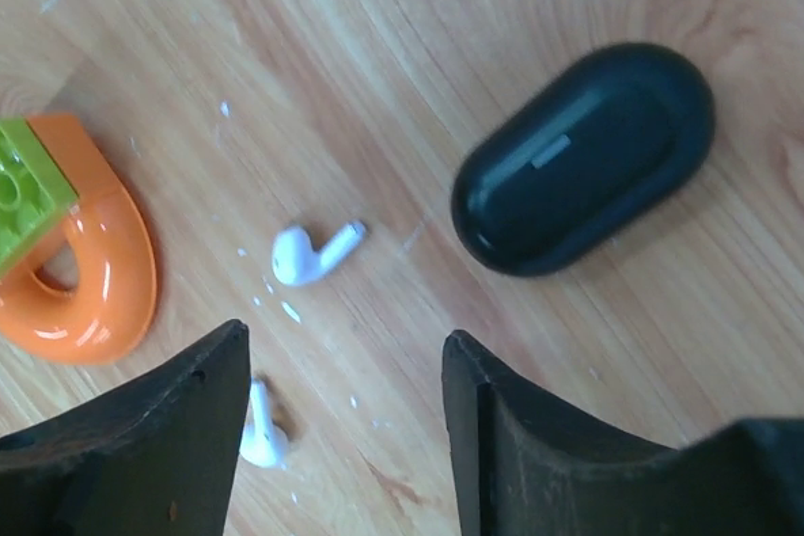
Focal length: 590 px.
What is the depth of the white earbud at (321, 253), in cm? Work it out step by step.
Actual size ≈ 2.5 cm
Edges: (271, 258), (350, 251)
Size in the image = √((350 - 271)² + (258 - 251)²) = 79 px
Distance = focal length × actual size / size in the image = 590 × 2.5 / 79 = 18.7 cm
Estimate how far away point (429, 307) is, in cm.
18.4
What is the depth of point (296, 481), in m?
0.23
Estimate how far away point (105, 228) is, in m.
0.20
